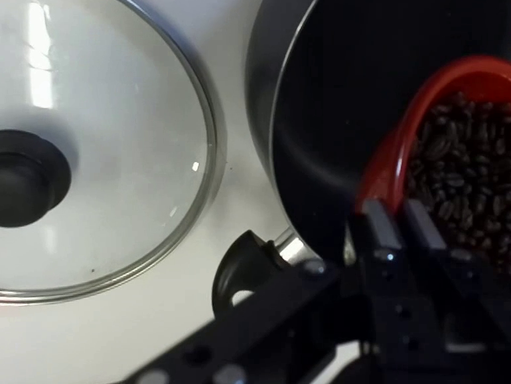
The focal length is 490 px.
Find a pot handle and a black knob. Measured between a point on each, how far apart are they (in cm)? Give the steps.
Pot handle: at (256, 260), depth: about 28.5 cm
Black knob: at (14, 173), depth: about 26.7 cm
Offset in the image plane: about 14.0 cm
Depth offset = 28.5 - 26.7 = 1.8 cm
Distance = sqrt(offset in the image plane^2 + depth offset^2) = sqrt(14.0^2 + 1.8^2) = 14.1 cm
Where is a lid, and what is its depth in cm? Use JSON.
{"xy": [46, 130], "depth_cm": 31.2}
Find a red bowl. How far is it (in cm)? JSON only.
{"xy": [492, 80], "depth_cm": 21.4}
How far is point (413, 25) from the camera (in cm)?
35.1
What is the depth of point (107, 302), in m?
0.401
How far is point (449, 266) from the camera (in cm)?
12.5
